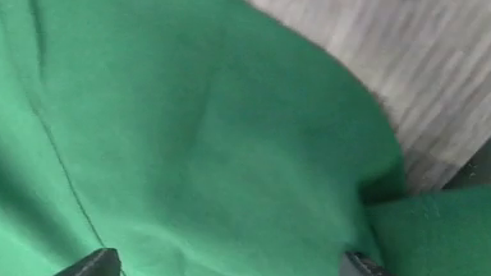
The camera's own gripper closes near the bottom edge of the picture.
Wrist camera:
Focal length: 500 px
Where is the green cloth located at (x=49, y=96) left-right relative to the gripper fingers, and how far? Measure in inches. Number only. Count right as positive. -2.5
